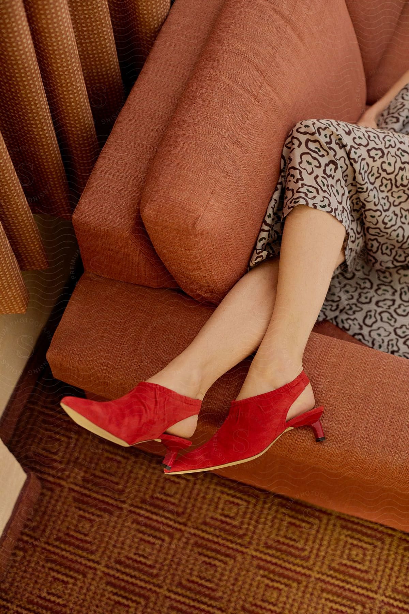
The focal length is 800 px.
For my lab report, what is the width of the red suede high heel shoe at column 251, row 429?
Answer: It's about 86 mm across.
What's the camera's distance to the shoe sole at column 228, row 463?
Answer: Roughly 1150 mm from the viewpoint.
